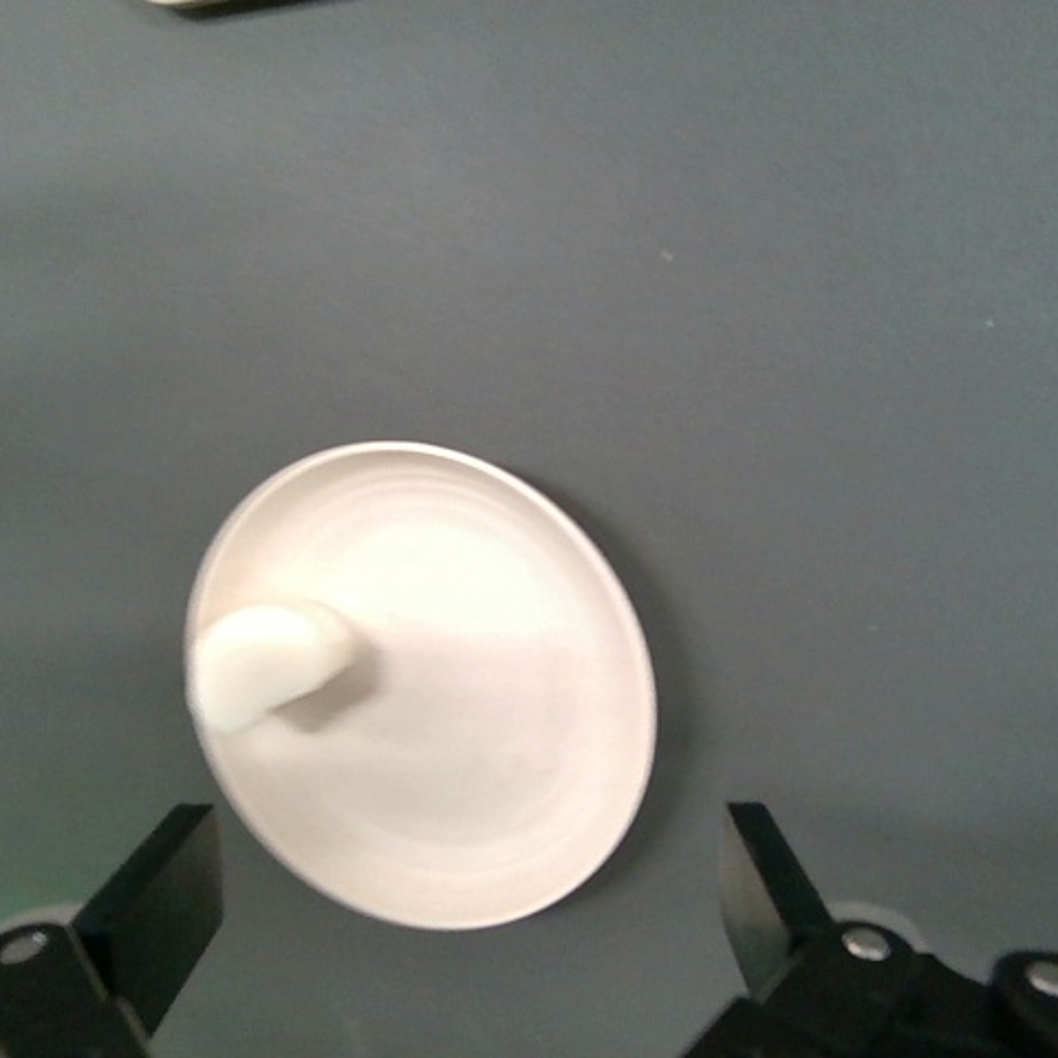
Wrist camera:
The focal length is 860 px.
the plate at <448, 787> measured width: 0.197 metres
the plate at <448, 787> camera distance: 0.357 metres
